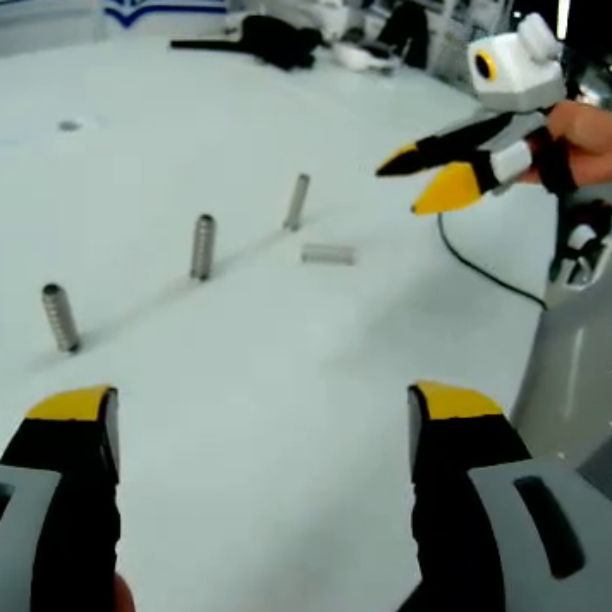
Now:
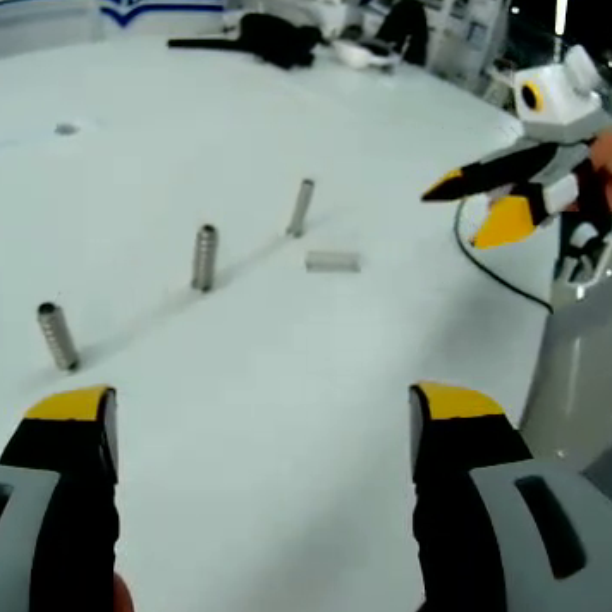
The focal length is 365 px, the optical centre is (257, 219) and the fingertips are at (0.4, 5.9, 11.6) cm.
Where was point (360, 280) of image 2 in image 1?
[355, 274]
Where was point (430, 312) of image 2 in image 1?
[424, 307]
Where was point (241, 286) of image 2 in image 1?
[239, 276]
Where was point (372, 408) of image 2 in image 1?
[370, 406]
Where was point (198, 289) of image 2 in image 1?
[196, 278]
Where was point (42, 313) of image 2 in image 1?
[45, 294]
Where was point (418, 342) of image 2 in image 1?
[411, 336]
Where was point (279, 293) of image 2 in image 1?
[275, 285]
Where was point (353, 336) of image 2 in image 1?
[346, 326]
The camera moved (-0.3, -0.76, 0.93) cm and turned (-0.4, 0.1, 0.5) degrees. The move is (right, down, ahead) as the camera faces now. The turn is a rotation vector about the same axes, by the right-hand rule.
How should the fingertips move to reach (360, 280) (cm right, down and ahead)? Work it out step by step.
Same point in image 1: (355, 274)
Lens distortion: small
With the camera's turn undone = (355, 274) rotated by (0.4, -0.1, -0.5) degrees = (355, 271)
Disparity in y = 271 - 280 = -9 px, too small to triangulate
Depth ≈ 31.4 cm
Right of the camera ≈ 9.2 cm
Down from the camera ≈ 5.4 cm
Offset = (right, down, depth) - fingertips = (9.2, 5.4, 31.4) - (0.4, 5.9, 11.6) = (8.8, -0.5, 19.8) cm
Is that point where the fingertips would close? no
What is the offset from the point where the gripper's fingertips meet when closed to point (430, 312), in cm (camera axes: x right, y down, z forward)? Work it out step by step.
Same point in image 1: (424, 307)
Lens distortion: too large to triangulate
Depth ≈ 29.5 cm
Right of the camera ≈ 15.6 cm
Down from the camera ≈ 8.3 cm
Offset = (right, down, depth) - fingertips = (15.6, 8.3, 29.5) - (0.4, 5.9, 11.6) = (15.2, 2.4, 17.9) cm
Is that point where the fingertips would close? no
